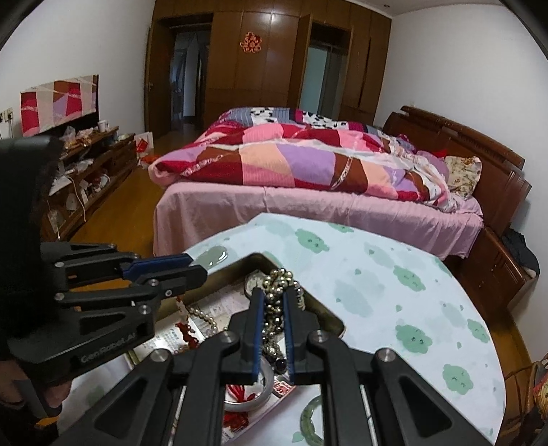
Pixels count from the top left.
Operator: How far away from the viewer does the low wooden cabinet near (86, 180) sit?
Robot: 1.27 metres
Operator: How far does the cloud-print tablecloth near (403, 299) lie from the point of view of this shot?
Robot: 0.29 metres
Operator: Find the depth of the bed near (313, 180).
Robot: 0.89 metres
